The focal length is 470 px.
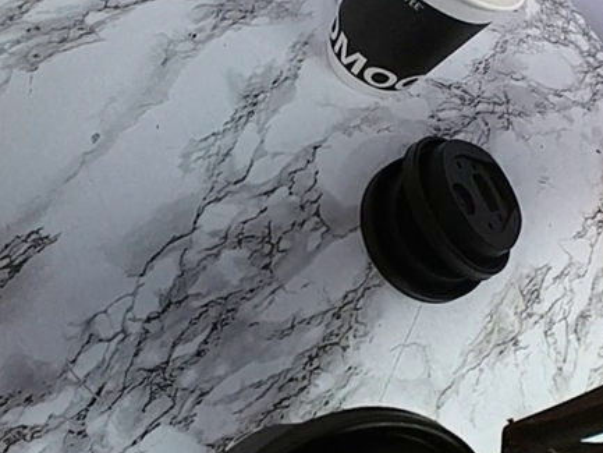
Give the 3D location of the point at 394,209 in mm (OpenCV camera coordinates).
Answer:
(49, -9, 244)

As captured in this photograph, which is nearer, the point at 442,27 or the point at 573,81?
the point at 442,27

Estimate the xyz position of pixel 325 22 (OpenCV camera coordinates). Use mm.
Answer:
(15, -138, 300)

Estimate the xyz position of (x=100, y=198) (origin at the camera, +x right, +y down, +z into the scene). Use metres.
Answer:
(-0.100, -0.014, 0.219)

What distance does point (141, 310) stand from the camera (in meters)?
0.210

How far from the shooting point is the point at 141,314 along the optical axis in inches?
8.24

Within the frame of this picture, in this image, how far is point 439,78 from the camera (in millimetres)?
317

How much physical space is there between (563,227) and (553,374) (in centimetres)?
11.0

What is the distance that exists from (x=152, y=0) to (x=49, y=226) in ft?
0.508

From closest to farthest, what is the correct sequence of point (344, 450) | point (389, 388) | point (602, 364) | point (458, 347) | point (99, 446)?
1. point (344, 450)
2. point (99, 446)
3. point (389, 388)
4. point (458, 347)
5. point (602, 364)

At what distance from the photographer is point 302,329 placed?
0.758 feet

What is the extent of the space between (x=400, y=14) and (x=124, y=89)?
15.1 cm

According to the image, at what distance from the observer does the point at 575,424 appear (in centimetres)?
10.2

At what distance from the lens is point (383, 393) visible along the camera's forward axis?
23.3 cm

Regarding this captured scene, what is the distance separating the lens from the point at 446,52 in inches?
9.46

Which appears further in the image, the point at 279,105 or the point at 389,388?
the point at 279,105

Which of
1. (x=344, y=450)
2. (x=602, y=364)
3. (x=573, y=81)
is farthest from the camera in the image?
(x=573, y=81)

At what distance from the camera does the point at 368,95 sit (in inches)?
11.40

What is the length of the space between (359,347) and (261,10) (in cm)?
21.8

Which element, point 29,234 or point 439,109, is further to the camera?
point 439,109

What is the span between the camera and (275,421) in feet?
0.697

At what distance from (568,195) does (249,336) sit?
268mm

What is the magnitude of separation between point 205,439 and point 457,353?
0.147 metres
